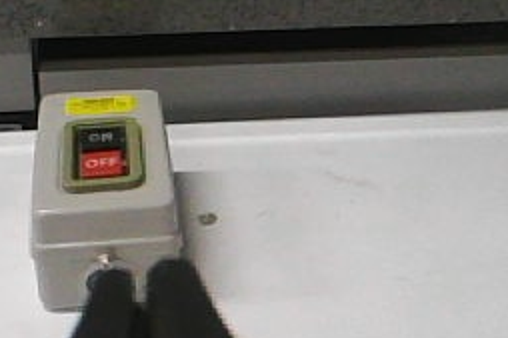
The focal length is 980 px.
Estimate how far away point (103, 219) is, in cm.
37.9
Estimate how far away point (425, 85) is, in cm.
54.1
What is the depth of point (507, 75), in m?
0.538
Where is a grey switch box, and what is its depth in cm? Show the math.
Pixel: (105, 217)
Edge pixels: (31, 206), (174, 189)
Size in the image = √((174 − 31)² + (206 − 189)²) = 144 px
Real size ≈ 5.6 cm
Distance from the camera = focal length × real size ÷ size in the image = 980 × 5.6 ÷ 144 = 38.1 cm
